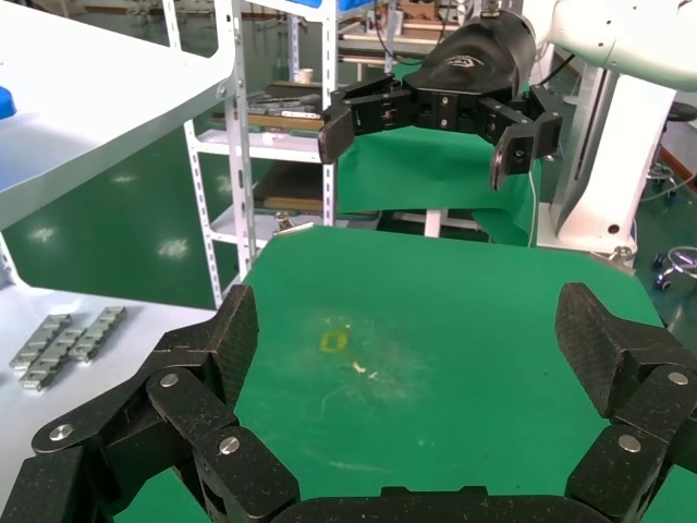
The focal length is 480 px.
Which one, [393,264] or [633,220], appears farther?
[633,220]

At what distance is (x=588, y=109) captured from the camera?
1.76 meters

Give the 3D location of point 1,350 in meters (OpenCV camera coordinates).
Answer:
(-0.505, 0.130, 0.710)

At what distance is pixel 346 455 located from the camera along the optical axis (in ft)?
1.51

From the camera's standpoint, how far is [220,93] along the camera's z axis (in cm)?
55.2

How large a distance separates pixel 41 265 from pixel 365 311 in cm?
208.8

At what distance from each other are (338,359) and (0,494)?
39.0 centimetres

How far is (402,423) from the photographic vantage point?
19.39 inches

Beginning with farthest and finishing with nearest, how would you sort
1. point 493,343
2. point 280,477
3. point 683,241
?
point 683,241
point 493,343
point 280,477

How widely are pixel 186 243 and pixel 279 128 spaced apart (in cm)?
103.9

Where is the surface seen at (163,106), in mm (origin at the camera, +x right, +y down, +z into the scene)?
(-183, -155, 482)

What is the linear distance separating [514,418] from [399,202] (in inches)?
39.64

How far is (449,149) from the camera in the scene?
1321mm

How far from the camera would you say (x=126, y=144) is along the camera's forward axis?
0.40 m

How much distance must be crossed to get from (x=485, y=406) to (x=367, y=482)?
159 mm

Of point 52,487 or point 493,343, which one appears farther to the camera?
point 493,343

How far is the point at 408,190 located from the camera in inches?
55.76

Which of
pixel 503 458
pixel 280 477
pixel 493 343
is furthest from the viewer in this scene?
pixel 493 343

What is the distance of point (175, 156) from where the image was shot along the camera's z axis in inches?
128.07

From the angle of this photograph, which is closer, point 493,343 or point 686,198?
point 493,343

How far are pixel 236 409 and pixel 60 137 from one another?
0.30 metres

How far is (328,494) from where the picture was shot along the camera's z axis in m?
0.42

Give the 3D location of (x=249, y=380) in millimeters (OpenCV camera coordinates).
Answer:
(-109, 134, 534)
